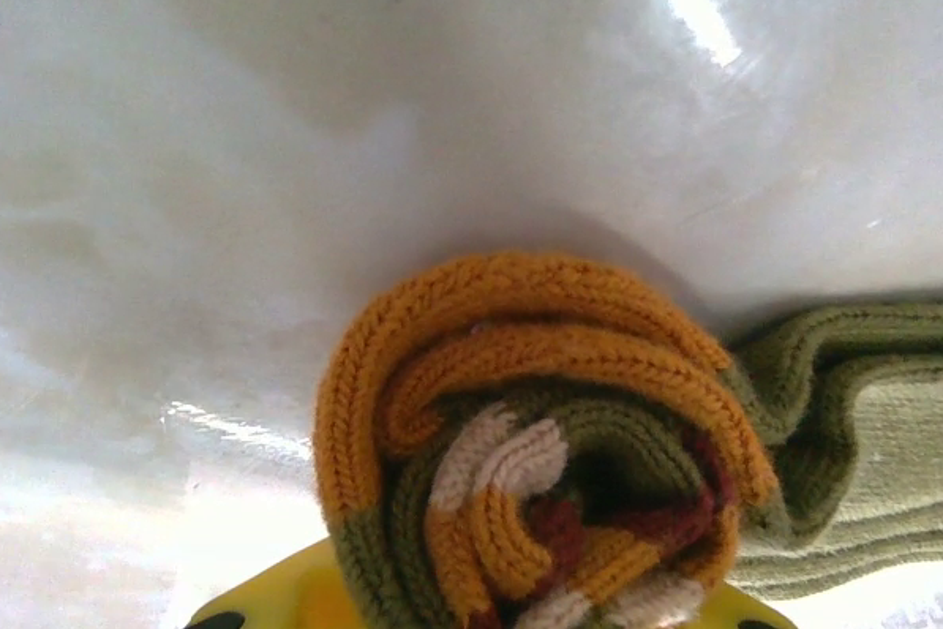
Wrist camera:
Operator: The sock @ 544,520 closer than 6 cm to the fingertips? True or false?
Robot: True
